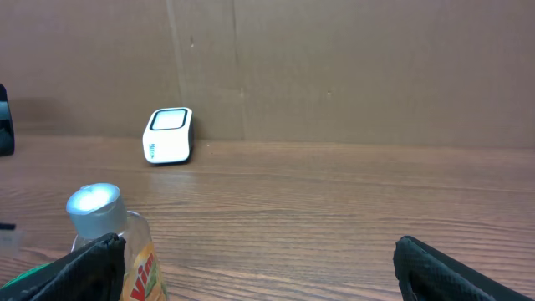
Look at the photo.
<question>What's the distance to the bottle from the camera position?
(A) 95 mm
(B) 168 mm</question>
<answer>B</answer>
<question>How far should the hand move laterally to line up with the bottle?
(A) right by 104 mm
(B) left by 104 mm</question>
<answer>B</answer>
